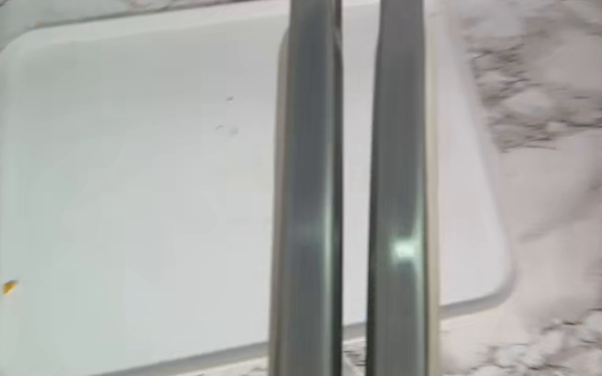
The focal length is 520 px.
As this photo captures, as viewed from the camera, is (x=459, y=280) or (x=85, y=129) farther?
(x=85, y=129)

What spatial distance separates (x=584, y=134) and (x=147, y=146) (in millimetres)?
356

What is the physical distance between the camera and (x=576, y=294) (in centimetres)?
38.5

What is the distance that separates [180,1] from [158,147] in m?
0.13

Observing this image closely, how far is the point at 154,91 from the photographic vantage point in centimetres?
42.6

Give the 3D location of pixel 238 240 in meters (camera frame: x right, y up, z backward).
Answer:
(-0.045, -0.035, -0.395)

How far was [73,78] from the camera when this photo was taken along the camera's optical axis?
0.43m

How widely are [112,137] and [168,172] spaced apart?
5.3 centimetres

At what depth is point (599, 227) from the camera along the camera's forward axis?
39.7 centimetres

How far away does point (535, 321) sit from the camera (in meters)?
0.38

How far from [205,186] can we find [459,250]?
7.81 inches

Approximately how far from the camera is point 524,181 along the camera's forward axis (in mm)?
407

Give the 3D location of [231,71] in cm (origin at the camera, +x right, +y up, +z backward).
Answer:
(-5.5, 9.1, -43.0)

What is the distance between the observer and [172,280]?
0.39 meters

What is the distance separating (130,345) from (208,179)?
0.12 m

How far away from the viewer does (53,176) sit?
1.343ft

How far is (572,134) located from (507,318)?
15.6 centimetres

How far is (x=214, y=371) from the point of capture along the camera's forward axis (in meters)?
0.37

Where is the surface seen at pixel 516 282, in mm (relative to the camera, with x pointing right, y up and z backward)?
(163, -66, -387)
